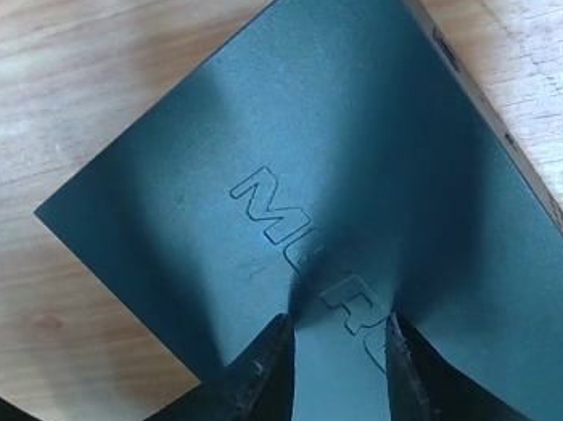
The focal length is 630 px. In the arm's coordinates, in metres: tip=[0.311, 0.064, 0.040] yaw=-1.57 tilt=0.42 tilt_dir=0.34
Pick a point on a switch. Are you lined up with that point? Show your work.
Switch: pixel (367, 171)
Going straight down, the gripper lands at: (342, 326)
Offset right in the picture ≈ 0.006 m
Offset up in the picture ≈ 0.040 m
Picture right, in the arm's axes = (cos(yaw), sin(yaw)) = (cos(-1.57), sin(-1.57)) = (0.001, -1.000)
Picture up, in the arm's axes = (-sin(yaw), cos(yaw)) = (1.000, 0.001)
Move = offset right × picture right + offset up × picture up = 0.006 × (0.001, -1.000) + 0.040 × (1.000, 0.001) = (0.040, -0.006) m
Goal = tip + move = (0.311, 0.064) + (0.040, -0.006) = (0.351, 0.058) m
Distance to move = √(0.040² + (-0.006)²) = 0.040 m
Lined up (within 0.02 m)? 0.040 ≥ 0.02, so no
